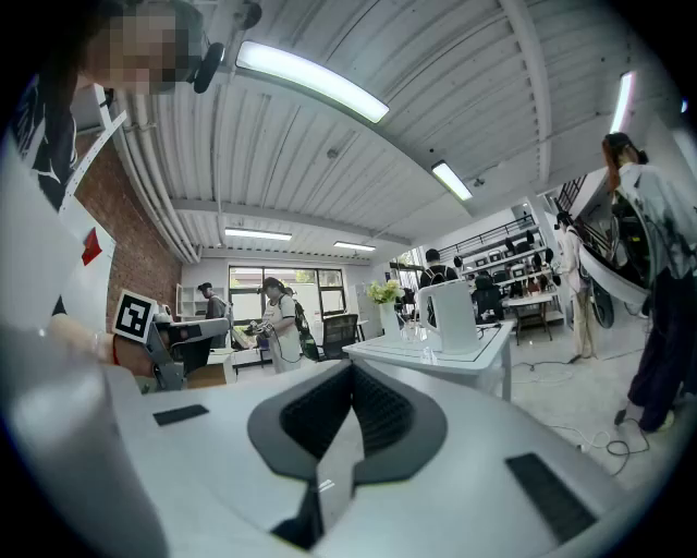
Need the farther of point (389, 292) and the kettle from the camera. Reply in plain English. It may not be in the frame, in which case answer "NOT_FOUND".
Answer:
I'd go with point (389, 292).
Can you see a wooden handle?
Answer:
no
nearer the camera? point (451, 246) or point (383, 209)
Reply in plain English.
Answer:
That would be point (383, 209).
